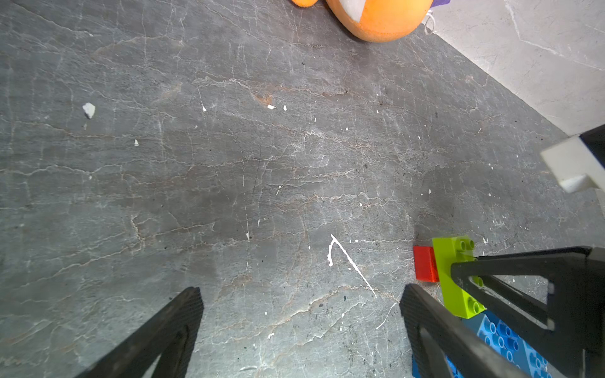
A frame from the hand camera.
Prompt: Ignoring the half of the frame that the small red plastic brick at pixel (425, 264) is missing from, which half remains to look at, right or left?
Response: right

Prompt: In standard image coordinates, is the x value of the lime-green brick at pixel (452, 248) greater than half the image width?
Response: yes

